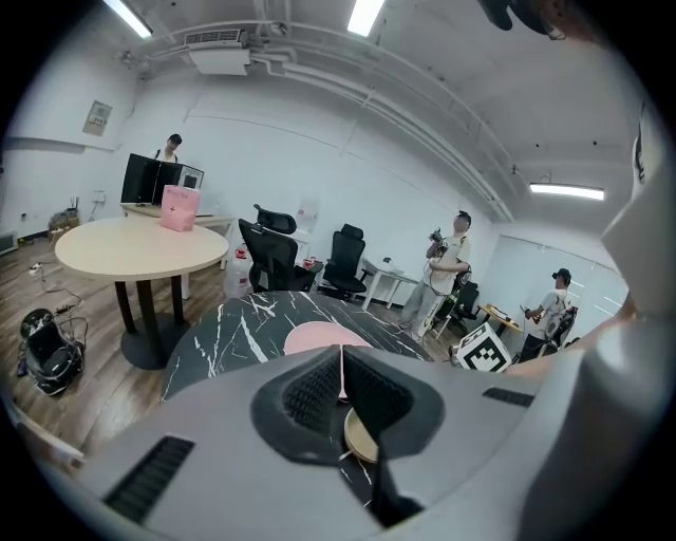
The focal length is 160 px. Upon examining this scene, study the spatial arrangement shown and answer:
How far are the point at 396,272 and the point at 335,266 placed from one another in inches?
32.97

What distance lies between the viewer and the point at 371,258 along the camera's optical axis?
241.4 cm

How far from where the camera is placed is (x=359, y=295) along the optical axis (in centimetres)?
261.7

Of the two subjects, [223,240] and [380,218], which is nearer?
[223,240]

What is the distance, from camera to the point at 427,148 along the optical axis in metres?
2.130

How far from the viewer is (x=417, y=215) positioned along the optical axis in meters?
2.428

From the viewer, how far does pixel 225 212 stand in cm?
186.9

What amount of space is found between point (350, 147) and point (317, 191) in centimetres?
82.4

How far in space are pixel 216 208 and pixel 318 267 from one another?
55.68 inches

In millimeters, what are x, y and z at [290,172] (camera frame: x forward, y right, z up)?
(1903, -635, 1312)

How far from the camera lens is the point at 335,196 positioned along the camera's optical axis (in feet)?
6.901

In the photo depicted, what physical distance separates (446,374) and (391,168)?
8.959 feet

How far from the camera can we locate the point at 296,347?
1.247 feet

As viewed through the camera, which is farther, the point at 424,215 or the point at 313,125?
the point at 424,215

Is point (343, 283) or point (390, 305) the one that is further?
point (390, 305)

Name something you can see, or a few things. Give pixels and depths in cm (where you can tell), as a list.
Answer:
- plate [317,339]: 44.3 cm
- bowl [360,434]

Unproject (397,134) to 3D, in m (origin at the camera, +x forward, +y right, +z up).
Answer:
(1.991, 0.941, 2.152)

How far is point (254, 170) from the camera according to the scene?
1797 millimetres
